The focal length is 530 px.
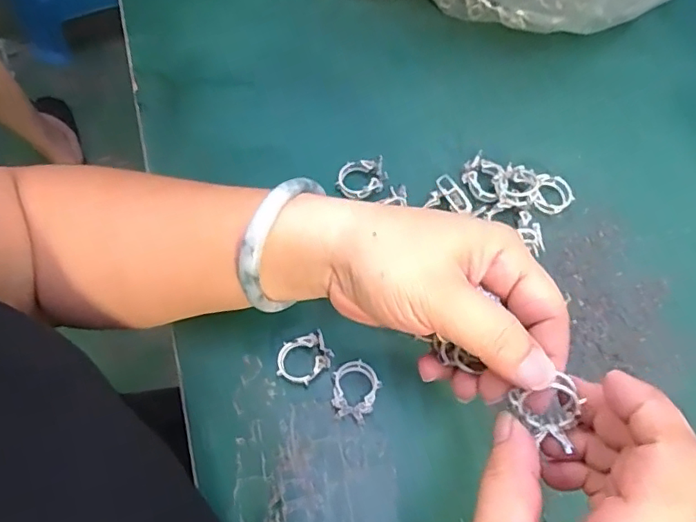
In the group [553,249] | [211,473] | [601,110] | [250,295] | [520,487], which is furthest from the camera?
[601,110]

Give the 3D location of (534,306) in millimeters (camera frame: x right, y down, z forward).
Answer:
(76, 19, 223)

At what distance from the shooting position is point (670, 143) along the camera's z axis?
375 millimetres

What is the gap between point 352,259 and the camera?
22.0 centimetres

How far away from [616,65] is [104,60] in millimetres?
1211

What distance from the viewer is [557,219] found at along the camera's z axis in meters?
0.350

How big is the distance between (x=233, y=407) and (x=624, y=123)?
32.2 cm

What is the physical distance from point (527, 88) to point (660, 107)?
3.59 inches

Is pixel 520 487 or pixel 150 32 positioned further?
pixel 150 32

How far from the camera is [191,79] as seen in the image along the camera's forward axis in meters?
0.381

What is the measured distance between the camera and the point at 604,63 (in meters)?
0.395

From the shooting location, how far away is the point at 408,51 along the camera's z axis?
0.399 m

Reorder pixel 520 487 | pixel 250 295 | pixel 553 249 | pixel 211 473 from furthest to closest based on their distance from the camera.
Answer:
pixel 553 249 > pixel 211 473 > pixel 250 295 > pixel 520 487

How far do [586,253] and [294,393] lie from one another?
7.98 inches

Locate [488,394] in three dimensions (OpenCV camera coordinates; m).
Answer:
(0.060, 0.057, 0.231)

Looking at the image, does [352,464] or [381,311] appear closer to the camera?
[381,311]

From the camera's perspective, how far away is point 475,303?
0.207 m

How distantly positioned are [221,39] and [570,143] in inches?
10.32

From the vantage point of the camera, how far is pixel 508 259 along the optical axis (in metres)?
0.225

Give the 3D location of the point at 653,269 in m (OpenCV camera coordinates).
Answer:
(0.192, 0.006, 0.344)

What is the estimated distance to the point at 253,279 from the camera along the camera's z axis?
24.4cm

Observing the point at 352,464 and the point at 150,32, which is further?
the point at 150,32

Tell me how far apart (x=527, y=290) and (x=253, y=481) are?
0.175 meters
